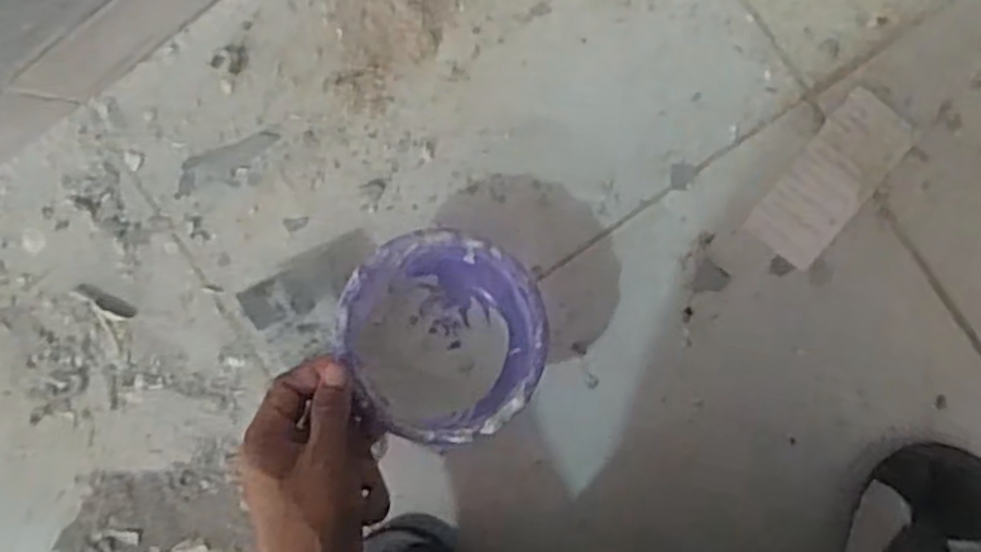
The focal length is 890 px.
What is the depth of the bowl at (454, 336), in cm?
56.9
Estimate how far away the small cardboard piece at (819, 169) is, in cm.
56.7
